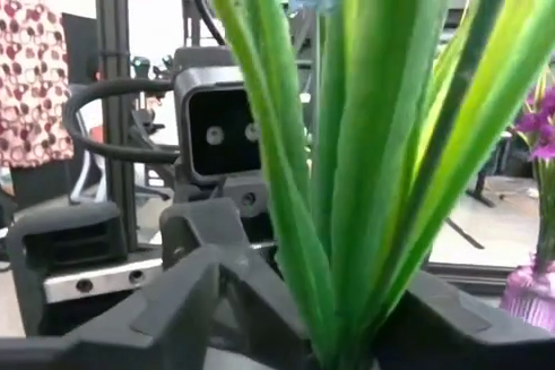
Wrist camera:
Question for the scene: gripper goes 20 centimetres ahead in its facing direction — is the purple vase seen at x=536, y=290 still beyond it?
Yes

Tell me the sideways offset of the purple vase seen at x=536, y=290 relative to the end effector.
It comes to 310 millimetres right.

